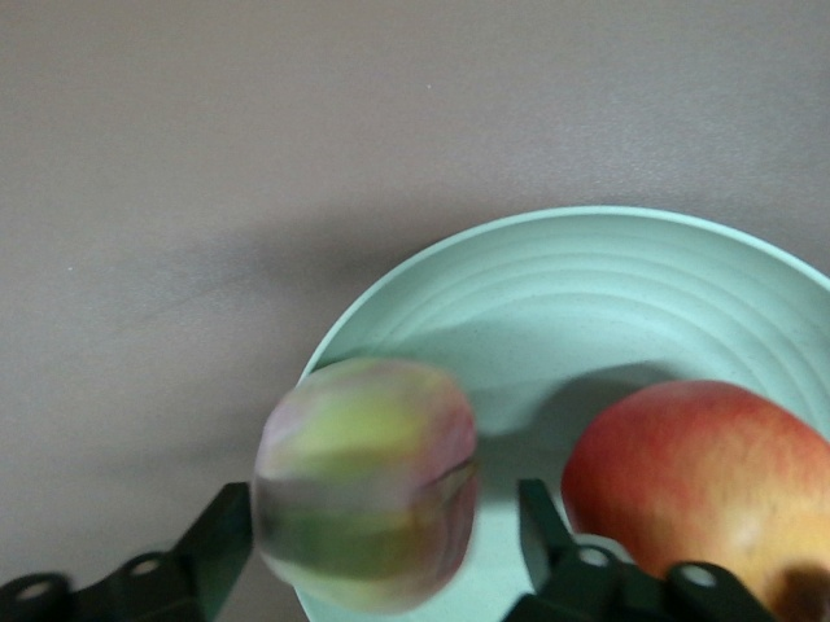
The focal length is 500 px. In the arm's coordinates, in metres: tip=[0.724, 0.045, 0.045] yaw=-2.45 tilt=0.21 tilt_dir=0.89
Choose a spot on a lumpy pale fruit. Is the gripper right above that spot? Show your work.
Lumpy pale fruit: pixel (370, 500)
Where the gripper would land: (385, 495)
Error right in the picture ~ 0.004 m
Error up in the picture ~ 0.016 m
Picture right, in the arm's axes = (cos(yaw), sin(yaw)) = (cos(-2.45), sin(-2.45)) = (-0.770, -0.638)
Picture up, in the arm's axes = (-sin(yaw), cos(yaw)) = (0.638, -0.770)
Move = error right * picture right + error up * picture up = 0.004 * (-0.770, -0.638) + 0.016 * (0.638, -0.770) = (0.007, -0.015) m
New position = tip + move = (0.724, 0.045) + (0.007, -0.015) = (0.731, 0.030) m
Length of the move = sqrt(0.007**2 + (-0.015)**2) = 0.017 m
Lined up (within 0.02 m)? 0.017 < 0.02, so yes
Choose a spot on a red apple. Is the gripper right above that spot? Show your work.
Red apple: pixel (700, 481)
Where the gripper would land: (385, 495)
Error right in the picture ~ 0.088 m
Error up in the picture ~ 0.022 m
Picture right, in the arm's axes = (cos(yaw), sin(yaw)) = (cos(-2.45), sin(-2.45)) = (-0.770, -0.638)
Picture up, in the arm's axes = (-sin(yaw), cos(yaw)) = (0.638, -0.770)
Move = error right * picture right + error up * picture up = 0.088 * (-0.770, -0.638) + 0.022 * (0.638, -0.770) = (-0.054, -0.073) m
New position = tip + move = (0.724, 0.045) + (-0.054, -0.073) = (0.670, -0.028) m
Length of the move = sqrt((-0.054)**2 + (-0.073)**2) = 0.091 m
Lined up (within 0.02 m)? 0.091 >= 0.02, so no
